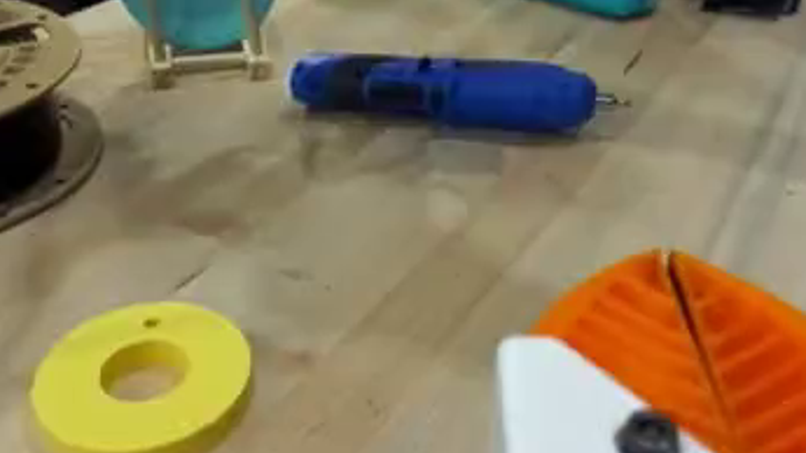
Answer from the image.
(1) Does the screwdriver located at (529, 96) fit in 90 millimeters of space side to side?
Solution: Yep.
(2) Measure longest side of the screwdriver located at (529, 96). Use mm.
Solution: ~243 millimeters.
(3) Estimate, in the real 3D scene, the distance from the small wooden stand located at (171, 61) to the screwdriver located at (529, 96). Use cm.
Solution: ~26.0 centimeters.
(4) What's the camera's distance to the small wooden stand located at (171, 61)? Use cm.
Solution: ~61.0 centimeters.
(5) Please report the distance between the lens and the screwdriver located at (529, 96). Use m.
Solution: ~0.554 meters.
